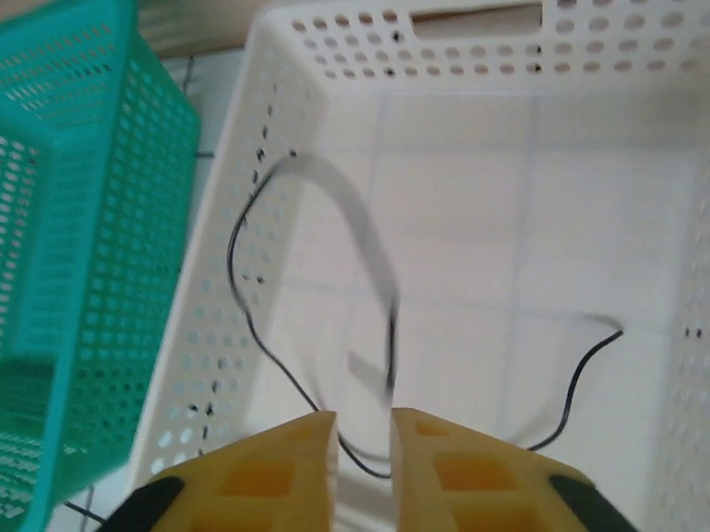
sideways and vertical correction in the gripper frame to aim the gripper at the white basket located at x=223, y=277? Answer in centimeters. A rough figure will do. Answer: 8 left / 5 down
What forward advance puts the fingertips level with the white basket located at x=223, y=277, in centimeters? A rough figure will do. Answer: 17
